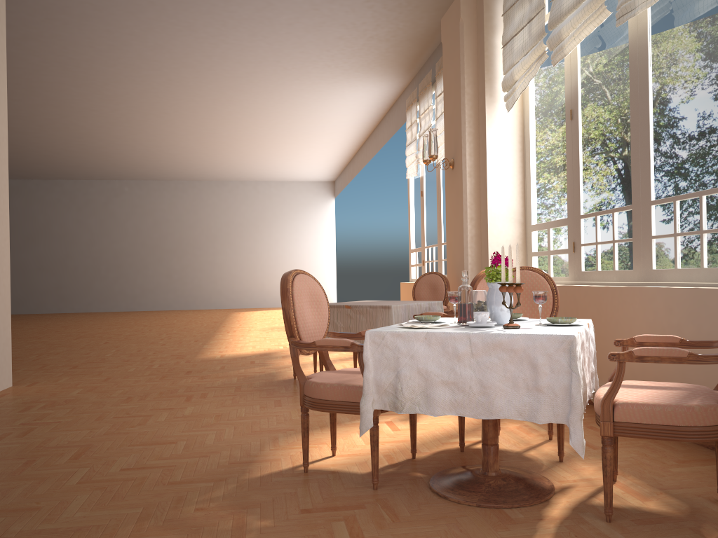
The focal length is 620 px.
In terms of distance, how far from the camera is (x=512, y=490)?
245 centimetres

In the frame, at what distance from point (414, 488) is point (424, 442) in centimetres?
73

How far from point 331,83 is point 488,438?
830 cm

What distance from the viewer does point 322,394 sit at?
2.68 metres

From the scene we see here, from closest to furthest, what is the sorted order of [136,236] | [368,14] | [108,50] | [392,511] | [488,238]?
1. [392,511]
2. [488,238]
3. [368,14]
4. [108,50]
5. [136,236]

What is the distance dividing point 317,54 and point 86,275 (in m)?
13.0

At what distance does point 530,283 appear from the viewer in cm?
340

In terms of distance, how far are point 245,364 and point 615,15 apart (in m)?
4.58

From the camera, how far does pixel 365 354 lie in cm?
240

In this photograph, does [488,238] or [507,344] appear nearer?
[507,344]

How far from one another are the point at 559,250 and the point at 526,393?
2967mm

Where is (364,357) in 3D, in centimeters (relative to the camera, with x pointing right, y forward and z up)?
(2, 241, -31)

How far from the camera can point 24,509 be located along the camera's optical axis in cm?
243

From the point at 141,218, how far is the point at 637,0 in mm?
17511

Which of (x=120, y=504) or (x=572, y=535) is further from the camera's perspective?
(x=120, y=504)

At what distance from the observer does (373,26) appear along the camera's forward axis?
7.72m

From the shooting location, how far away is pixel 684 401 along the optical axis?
215 cm

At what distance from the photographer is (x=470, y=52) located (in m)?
5.63

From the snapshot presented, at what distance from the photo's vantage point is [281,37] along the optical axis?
26.3 feet

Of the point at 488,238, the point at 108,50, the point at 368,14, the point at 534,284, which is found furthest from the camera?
the point at 108,50

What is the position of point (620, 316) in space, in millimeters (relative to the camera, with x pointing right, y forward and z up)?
(1607, 3825, -245)

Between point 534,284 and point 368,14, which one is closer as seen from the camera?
point 534,284

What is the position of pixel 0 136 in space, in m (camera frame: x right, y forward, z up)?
(-3.03, 5.25, 1.19)
